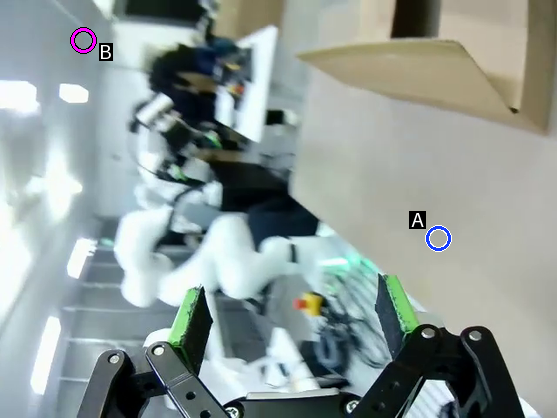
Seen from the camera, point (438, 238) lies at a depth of 0.5m.
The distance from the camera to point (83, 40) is 3.7m.
